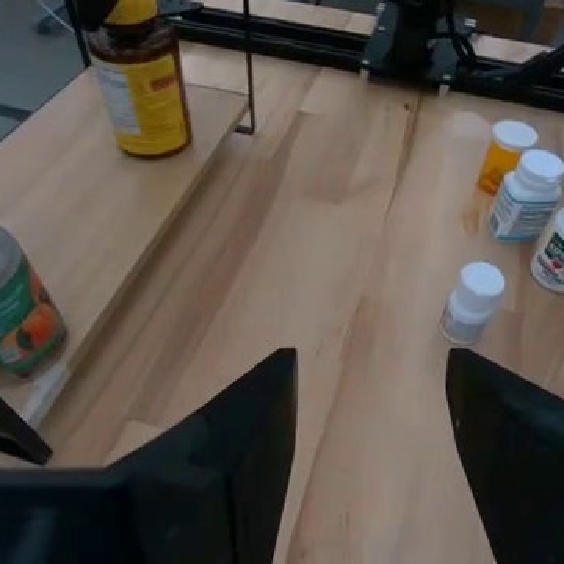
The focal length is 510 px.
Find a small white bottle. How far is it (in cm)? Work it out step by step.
Pixel: (528, 196)
Endpoints: (509, 242), (547, 152)
Size in pixels = sqrt((547 - 509)^2 + (242 - 152)^2) = 98 px
Physical size ≈ 9.0 cm
Distance from the camera = focal length * physical size / size in pixels = 510 * 9.0 / 98 = 46.8 cm
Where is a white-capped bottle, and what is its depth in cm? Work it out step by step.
Pixel: (473, 300)
Endpoints: (451, 293), (493, 313)
Size in pixels = sqrt((493 - 451)^2 + (313 - 293)^2) = 47 px
Physical size ≈ 3.4 cm
Distance from the camera = focal length * physical size / size in pixels = 510 * 3.4 / 47 = 36.9 cm
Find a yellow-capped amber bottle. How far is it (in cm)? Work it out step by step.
Pixel: (132, 44)
Endpoints: (101, 86), (181, 70)
Size in pixels = sqrt((181 - 101)^2 + (86 - 70)^2) = 82 px
Physical size ≈ 6.8 cm
Distance from the camera = focal length * physical size / size in pixels = 510 * 6.8 / 82 = 42.3 cm
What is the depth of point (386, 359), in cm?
41.4
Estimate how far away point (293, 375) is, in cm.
10.1
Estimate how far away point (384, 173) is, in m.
0.569
